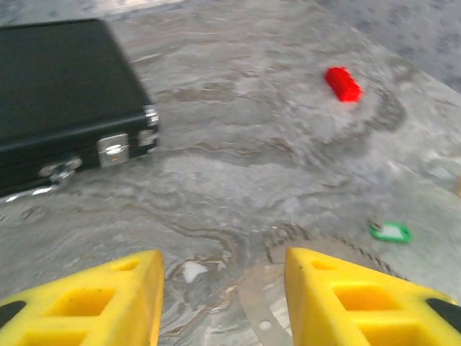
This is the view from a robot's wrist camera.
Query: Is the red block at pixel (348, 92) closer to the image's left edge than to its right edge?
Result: no
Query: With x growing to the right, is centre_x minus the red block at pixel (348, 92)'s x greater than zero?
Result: no
